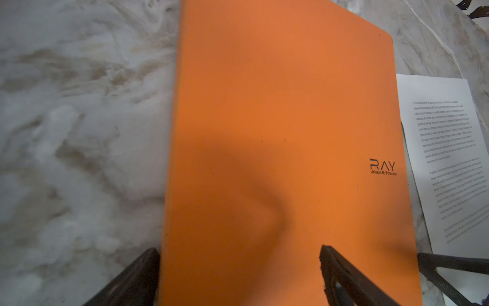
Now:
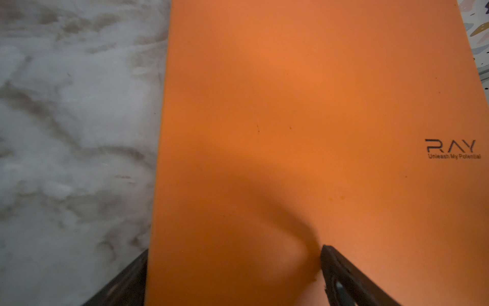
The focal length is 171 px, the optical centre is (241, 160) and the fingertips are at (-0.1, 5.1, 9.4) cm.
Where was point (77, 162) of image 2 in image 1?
[124, 215]
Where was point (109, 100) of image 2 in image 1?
[151, 149]
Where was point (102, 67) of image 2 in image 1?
[145, 117]
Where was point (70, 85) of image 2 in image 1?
[117, 138]
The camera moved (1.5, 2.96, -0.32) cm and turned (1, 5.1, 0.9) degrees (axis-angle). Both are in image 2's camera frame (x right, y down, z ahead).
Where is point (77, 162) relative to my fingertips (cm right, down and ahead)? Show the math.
In image 1: (124, 215)
Lens distortion: small
With the camera's turn undone = (124, 215) rotated by (-1, -5.1, -0.9) degrees = (100, 224)
Parallax in y = 224 − 162 = 62 px
Pixels from centre = 224 − 160 = 64 px
Depth = (focal length × move down − pixels from centre × move ahead) / parallax = (171 × 2.96 − 64 × (-0.32)) / 62 = (506.16 − (-20.48)) / 62 = 526.64 / 62 = 8.5 cm
Right of the camera = (x − centre x) × depth / focal length = (77 − 241) × 8.5 / 171 = -8.2 cm
Down from the camera = (y − centre y) × depth / focal length = (162 − 160) × 8.5 / 171 = 0.1 cm
Offset = (right, down, depth) − fingertips = (-8.2, 0.1, 8.5) − (-0.1, 5.1, 9.4) = (-8.1, -5.0, -0.9) cm
Between the fingers? no
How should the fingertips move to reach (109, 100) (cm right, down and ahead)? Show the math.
In image 1: (151, 149)
Lens distortion: small
With the camera's turn undone = (151, 149) rotated by (-1, -5.1, -0.9) degrees = (130, 153)
Parallax in y = 153 − 100 = 53 px
Pixels from centre = 153 − 160 = -7 px
Depth = (focal length × move down − pixels from centre × move ahead) / parallax = (171 × 2.96 − (-7) × (-0.32)) / 53 = (506.16 − 2.24) / 53 = 503.92 / 53 = 9.5 cm
Right of the camera = (x − centre x) × depth / focal length = (109 − 241) × 9.5 / 171 = -7.3 cm
Down from the camera = (y − centre y) × depth / focal length = (100 − 160) × 9.5 / 171 = -3.3 cm
Offset = (right, down, depth) − fingertips = (-7.3, -3.3, 9.5) − (-0.1, 5.1, 9.4) = (-7.2, -8.4, 0.1) cm
Between the fingers? no
